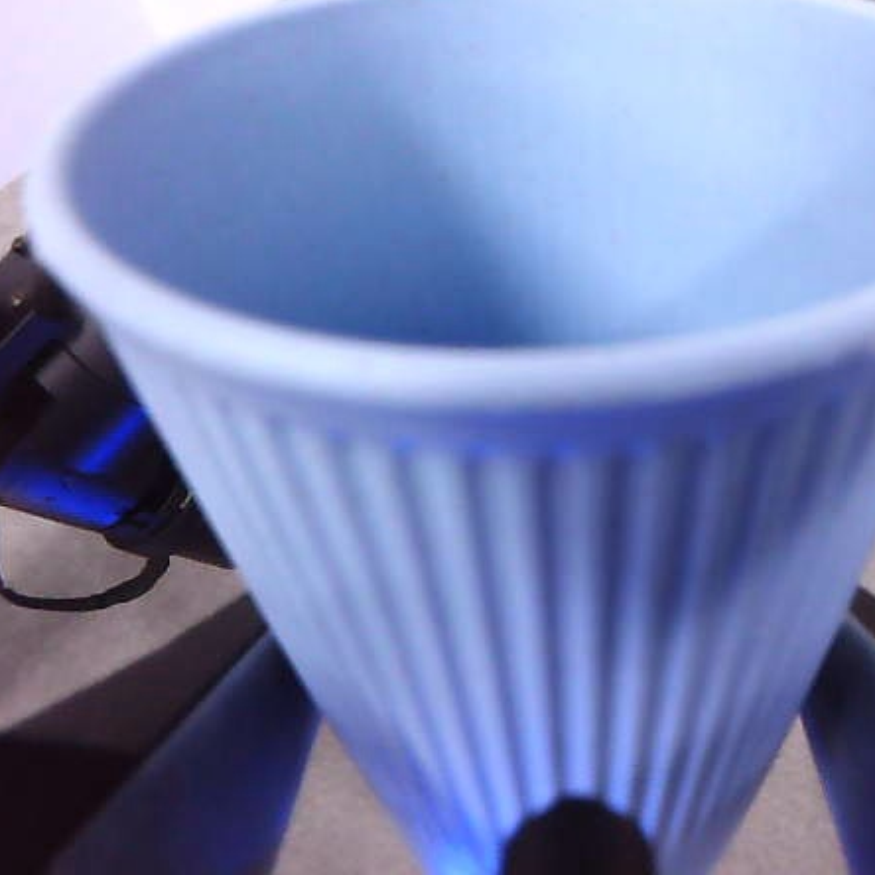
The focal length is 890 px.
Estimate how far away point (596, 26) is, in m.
0.100
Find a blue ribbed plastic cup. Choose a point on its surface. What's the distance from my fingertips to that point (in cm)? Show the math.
Where the fingertips would meet: pixel (562, 570), depth ~ 13.4 cm
Blue ribbed plastic cup: pixel (537, 302), depth ~ 12.0 cm
Forward = object depth - fingertip depth = 12.0 - 13.4 = -1.4 cm
Right of the fingertips ~ -0.3 cm
Down from the fingertips ~ -3.9 cm
Total distance = sqrt(forward**2 + right**2 + down**2) = sqrt((-1.4)**2 + (-0.3)**2 + (-3.9)**2) = 4.2 cm
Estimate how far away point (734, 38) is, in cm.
9.6
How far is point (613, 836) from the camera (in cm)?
8.4
